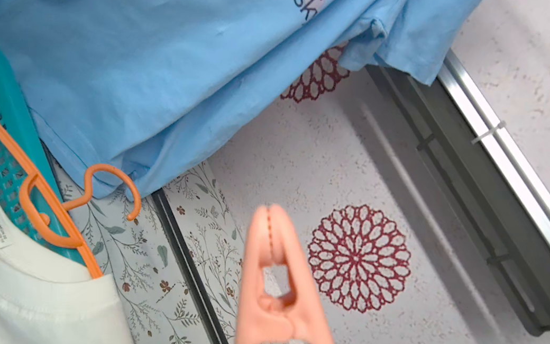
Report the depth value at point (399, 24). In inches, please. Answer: About 17.2 in.
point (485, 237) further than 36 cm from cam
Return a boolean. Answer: true
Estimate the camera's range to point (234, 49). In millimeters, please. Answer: The depth is 397 mm.
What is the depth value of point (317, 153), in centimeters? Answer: Looks like 65.7 cm.
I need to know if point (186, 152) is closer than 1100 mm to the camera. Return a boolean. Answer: true
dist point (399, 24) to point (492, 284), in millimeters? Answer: Roughly 361 mm.
